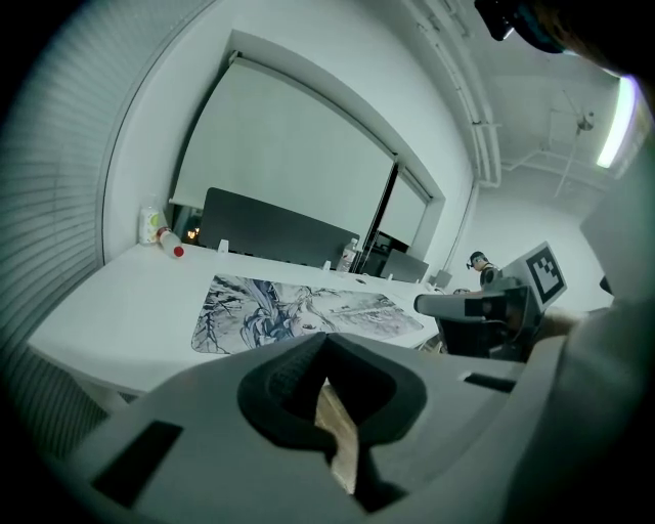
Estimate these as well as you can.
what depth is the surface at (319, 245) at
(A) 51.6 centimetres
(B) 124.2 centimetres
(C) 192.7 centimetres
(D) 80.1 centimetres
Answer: (D)
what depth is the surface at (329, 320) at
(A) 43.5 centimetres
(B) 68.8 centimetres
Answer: (A)
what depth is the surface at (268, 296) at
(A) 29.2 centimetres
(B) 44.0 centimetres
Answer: (B)
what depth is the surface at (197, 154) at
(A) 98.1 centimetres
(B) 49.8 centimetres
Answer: (B)
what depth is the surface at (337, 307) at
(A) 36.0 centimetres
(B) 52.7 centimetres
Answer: (B)
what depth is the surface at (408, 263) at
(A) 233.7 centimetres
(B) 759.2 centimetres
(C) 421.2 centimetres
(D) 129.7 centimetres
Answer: (D)
